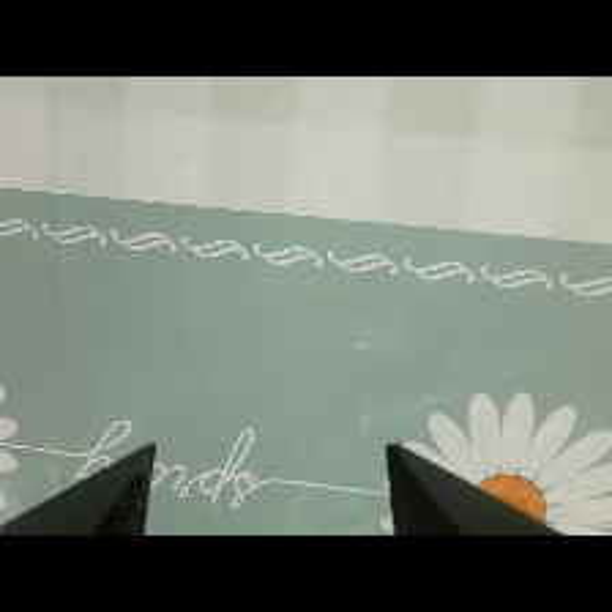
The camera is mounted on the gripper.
What's the z-distance of the surface at x=137, y=397 from the camera? Tell me briefly.
That's 32.9 centimetres.

Give me the depth of the surface at x=228, y=241. Tell me briefly.
The camera is 30.3 centimetres from the surface at x=228, y=241.

Could you work out the distance between the surface at x=307, y=490 and the surface at x=137, y=397? Tell me briefly.
Approximately 10.1 centimetres.

Depth to the surface at x=372, y=517, please. Tell me briefly.
The camera is 32.3 centimetres from the surface at x=372, y=517.

Kindly provide the distance between the surface at x=372, y=517 and the surface at x=443, y=389. Tell me briefly.
About 7.7 centimetres, straight-line.

What's the z-distance of the surface at x=200, y=479 from the camera? Tell me briefly.
It's roughly 33.4 centimetres from the lens.

